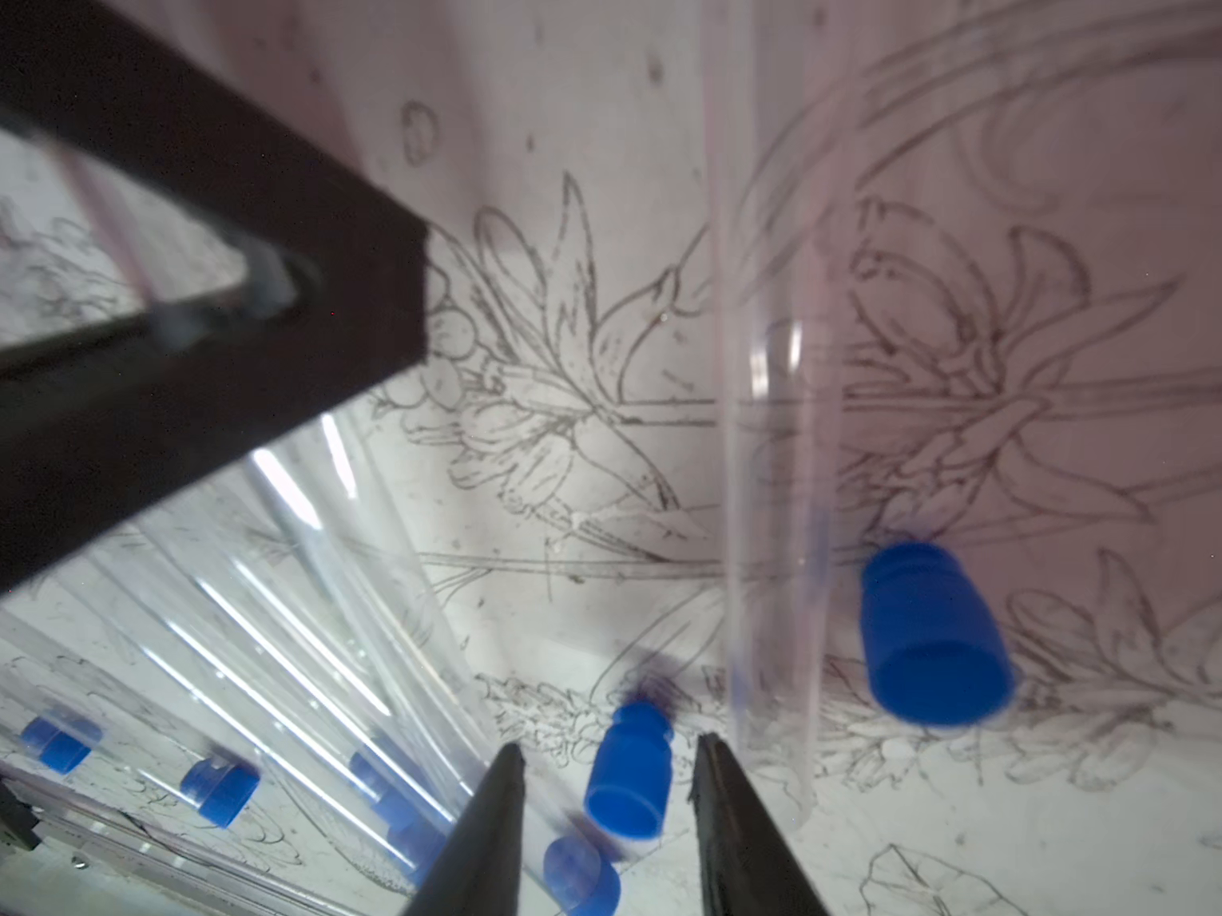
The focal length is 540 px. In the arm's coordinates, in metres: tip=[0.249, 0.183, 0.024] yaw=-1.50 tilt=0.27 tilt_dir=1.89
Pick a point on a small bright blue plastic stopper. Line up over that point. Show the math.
Small bright blue plastic stopper: pixel (624, 771)
Going straight down, the gripper lands at: (616, 769)
Offset right in the picture ~ 0.002 m
Offset up in the picture ~ 0.000 m
Picture right, in the arm's axes = (cos(yaw), sin(yaw)) = (cos(-1.50), sin(-1.50)) = (0.071, -0.997)
Picture up, in the arm's axes = (-sin(yaw), cos(yaw)) = (0.997, 0.071)
Move = offset right * picture right + offset up * picture up = 0.002 * (0.071, -0.997) + 0.000 * (0.997, 0.071) = (0.000, -0.002) m
Target = tip + move = (0.249, 0.183) + (0.000, -0.002) = (0.249, 0.181) m
Length of the move = sqrt(0.000**2 + (-0.002)**2) = 0.002 m
Already lined up (within 0.02 m)? 0.002 < 0.02, so yes
